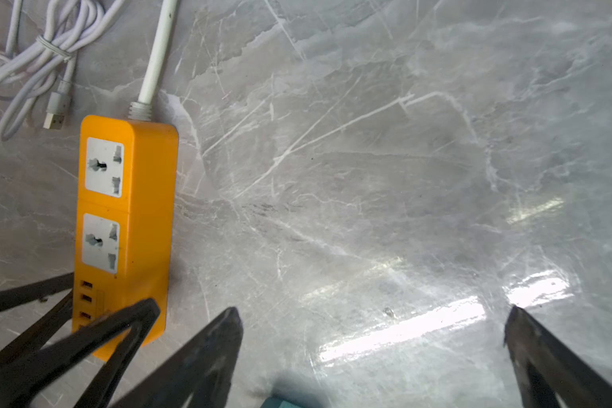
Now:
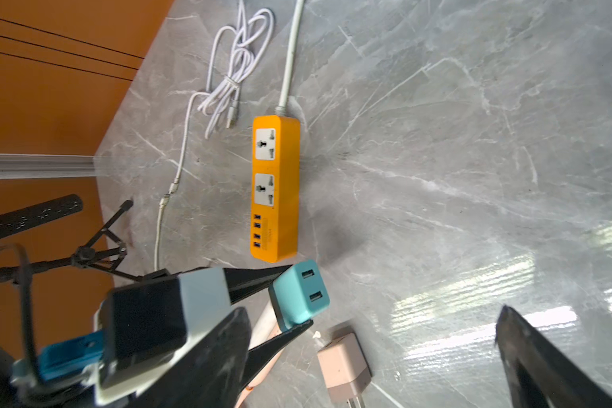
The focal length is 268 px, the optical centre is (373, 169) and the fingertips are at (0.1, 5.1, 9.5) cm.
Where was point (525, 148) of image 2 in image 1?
[541, 247]
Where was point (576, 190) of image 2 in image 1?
[602, 316]
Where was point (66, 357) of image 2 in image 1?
out of view
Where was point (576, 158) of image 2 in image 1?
[607, 273]
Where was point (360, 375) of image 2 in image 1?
out of view
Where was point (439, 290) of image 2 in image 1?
out of view
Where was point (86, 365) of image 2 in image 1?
out of view
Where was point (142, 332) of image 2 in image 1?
out of view
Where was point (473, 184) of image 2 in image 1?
[462, 285]
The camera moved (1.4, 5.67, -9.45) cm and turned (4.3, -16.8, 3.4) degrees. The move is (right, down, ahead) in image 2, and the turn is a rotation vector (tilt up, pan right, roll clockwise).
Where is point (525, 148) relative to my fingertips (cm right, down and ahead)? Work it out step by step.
Same point in image 1: (541, 247)
Lens distortion: small
Without the rotation = (541, 247) rotated by (-4.3, 16.8, -3.4) degrees = (695, 280)
Parallax in x = 695 - 525 = 170 px
Pixels from centre = 695 - 373 = 322 px
Depth = (focal length * move right - pixels from centre * move ahead) / parallax = (268 * 1.4 - 322 * (-9.45)) / 170 = (375.2 - (-3042.9)) / 170 = 3418.1 / 170 = 20.1 cm
Right of the camera = (x - centre x) * depth / focal length = (525 - 373) * 20.1 / 268 = 11.4 cm
Down from the camera = (y - centre y) * depth / focal length = (148 - 169) * 20.1 / 268 = -1.6 cm
From the fingertips = (right, down, depth) - fingertips = (11.4, -1.6, 20.1) - (0.1, 5.1, 9.5) = (11.3, -6.7, 10.6) cm
Between the fingers? no
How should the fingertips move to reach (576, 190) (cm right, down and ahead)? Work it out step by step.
Same point in image 1: (602, 316)
Lens distortion: small
Without the rotation = (602, 316) rotated by (-4.3, 16.8, -3.4) degrees = (830, 392)
Parallax in x = 830 - 576 = 254 px
Pixels from centre = 830 - 373 = 457 px
Depth = (focal length * move right - pixels from centre * move ahead) / parallax = (268 * 1.4 - 457 * (-9.45)) / 254 = (375.2 - (-4318.65)) / 254 = 4693.85 / 254 = 18.5 cm
Right of the camera = (x - centre x) * depth / focal length = (576 - 373) * 18.5 / 268 = 14.0 cm
Down from the camera = (y - centre y) * depth / focal length = (190 - 169) * 18.5 / 268 = 1.4 cm
From the fingertips = (right, down, depth) - fingertips = (14.0, 1.4, 18.5) - (0.1, 5.1, 9.5) = (13.9, -3.7, 9.0) cm
Between the fingers? no
